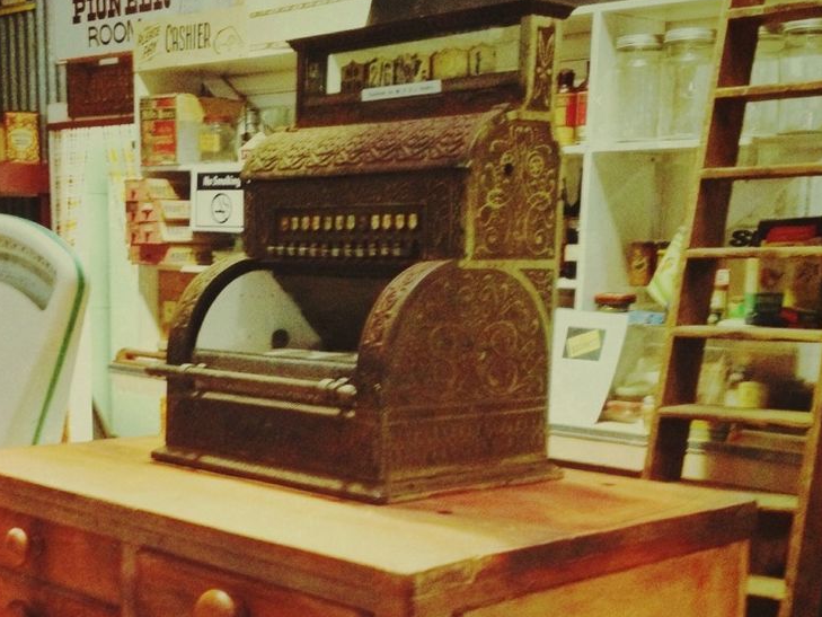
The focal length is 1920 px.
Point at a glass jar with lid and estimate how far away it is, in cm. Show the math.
Pixel: (814, 65)
Opposite edges: (810, 133), (819, 17)
Span in pixels = √((819 - 810)² + (133 - 17)²) = 116 px
True span ≈ 25.1 cm
Depth = focal length × true span / span in pixels = 1920 × 25.1 / 116 = 415.4 cm
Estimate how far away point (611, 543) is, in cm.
217.3
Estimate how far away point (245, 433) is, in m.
2.353
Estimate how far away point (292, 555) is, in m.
2.101
